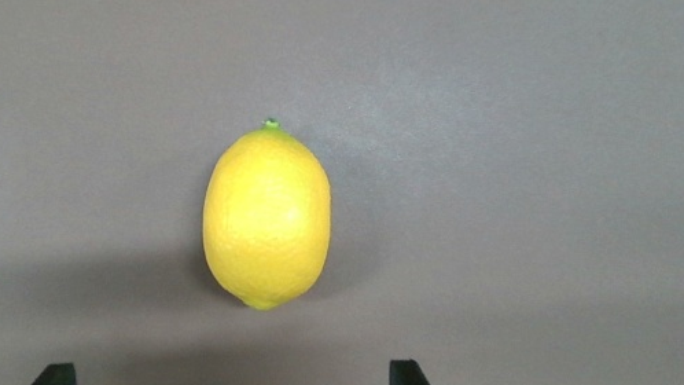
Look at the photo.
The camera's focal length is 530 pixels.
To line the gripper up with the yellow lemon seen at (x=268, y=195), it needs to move 1.1 centimetres right.
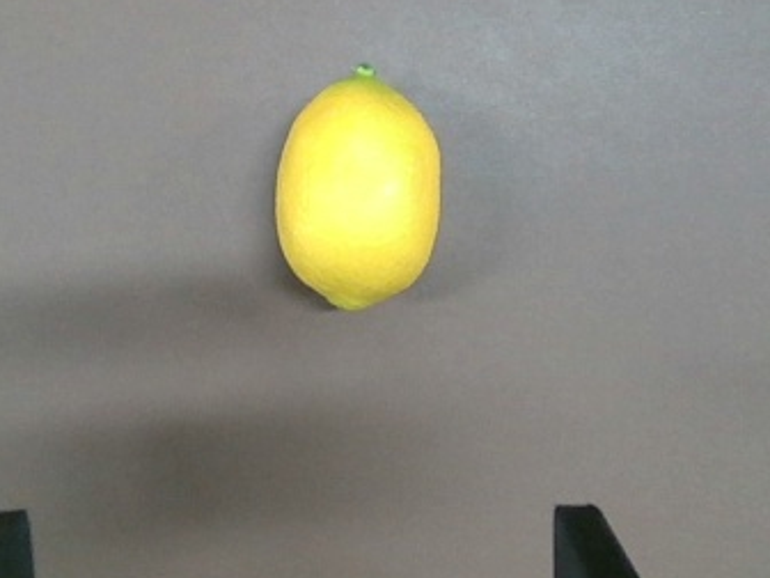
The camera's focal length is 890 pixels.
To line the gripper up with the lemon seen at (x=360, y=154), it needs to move 1.5 centimetres right.
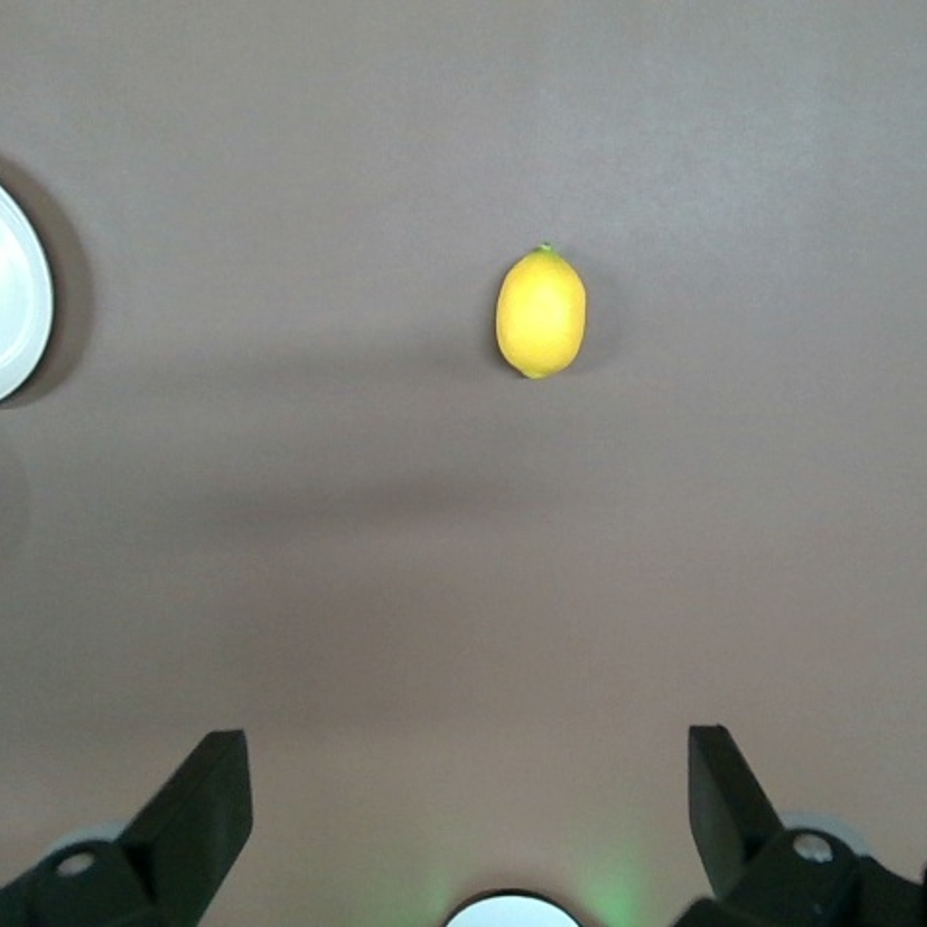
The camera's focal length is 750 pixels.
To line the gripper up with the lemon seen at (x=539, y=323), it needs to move 2.8 centimetres right.
